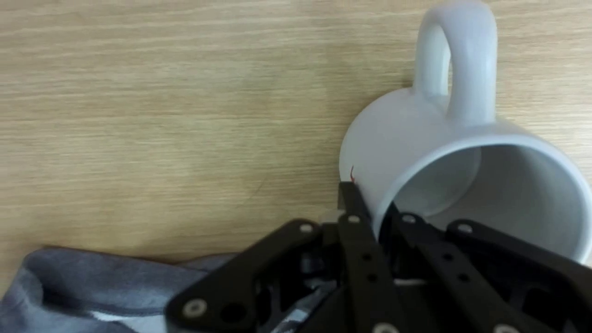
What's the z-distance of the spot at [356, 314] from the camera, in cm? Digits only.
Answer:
7.4
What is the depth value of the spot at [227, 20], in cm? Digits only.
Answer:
20.5
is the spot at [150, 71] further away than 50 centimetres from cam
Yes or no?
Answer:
no
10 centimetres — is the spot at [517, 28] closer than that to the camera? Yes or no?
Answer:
no
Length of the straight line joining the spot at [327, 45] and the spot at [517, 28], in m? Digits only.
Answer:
0.116
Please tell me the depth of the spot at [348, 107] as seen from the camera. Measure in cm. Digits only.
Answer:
22.2
